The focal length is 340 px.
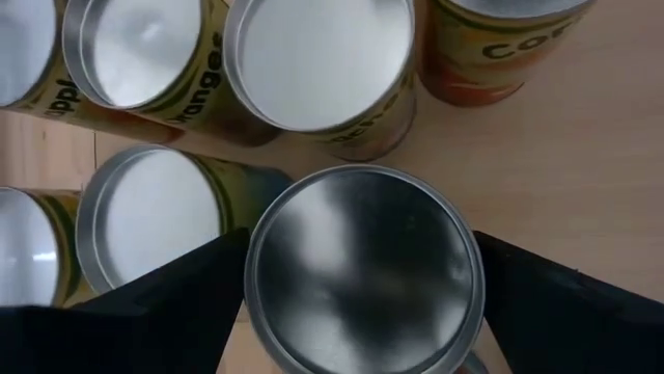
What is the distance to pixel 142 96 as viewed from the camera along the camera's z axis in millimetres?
128

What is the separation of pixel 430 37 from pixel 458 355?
0.388 feet

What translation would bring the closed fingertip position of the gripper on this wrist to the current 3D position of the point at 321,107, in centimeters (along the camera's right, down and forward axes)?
(-1.5, -4.6, 0.2)

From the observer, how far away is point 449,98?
0.186m

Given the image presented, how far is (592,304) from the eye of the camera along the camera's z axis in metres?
0.064

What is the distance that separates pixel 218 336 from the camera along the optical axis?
0.081 meters

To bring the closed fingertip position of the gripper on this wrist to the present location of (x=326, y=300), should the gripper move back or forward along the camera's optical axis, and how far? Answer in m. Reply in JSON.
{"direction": "back", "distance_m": 0.021}

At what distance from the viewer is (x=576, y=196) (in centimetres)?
18.1

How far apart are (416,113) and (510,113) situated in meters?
0.053

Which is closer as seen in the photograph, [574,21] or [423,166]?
[574,21]

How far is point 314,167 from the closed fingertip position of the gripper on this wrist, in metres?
0.111

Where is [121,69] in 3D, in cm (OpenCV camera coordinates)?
(-8.4, -4.8, 13.2)

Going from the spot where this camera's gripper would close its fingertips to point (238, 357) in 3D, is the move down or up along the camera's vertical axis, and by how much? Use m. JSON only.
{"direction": "down", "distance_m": 0.112}

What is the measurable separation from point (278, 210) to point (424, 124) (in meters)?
0.135

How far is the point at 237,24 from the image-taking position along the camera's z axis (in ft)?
0.399

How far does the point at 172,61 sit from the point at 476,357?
23.8 cm

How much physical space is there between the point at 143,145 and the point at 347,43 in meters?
0.084

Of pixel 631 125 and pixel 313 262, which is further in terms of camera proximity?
pixel 631 125

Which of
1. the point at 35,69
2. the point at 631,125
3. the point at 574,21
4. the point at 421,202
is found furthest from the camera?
the point at 631,125

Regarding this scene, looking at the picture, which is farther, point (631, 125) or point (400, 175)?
point (631, 125)

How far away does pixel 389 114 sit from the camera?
0.130 m

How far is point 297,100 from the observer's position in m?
0.114

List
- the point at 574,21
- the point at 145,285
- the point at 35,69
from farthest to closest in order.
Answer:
the point at 35,69 → the point at 574,21 → the point at 145,285

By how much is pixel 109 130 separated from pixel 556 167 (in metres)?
0.257

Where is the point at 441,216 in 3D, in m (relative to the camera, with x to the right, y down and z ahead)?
(0.027, 0.007, 0.086)

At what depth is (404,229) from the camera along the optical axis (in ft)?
0.286

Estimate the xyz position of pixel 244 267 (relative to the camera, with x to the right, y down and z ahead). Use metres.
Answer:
(-0.025, 0.022, 0.095)
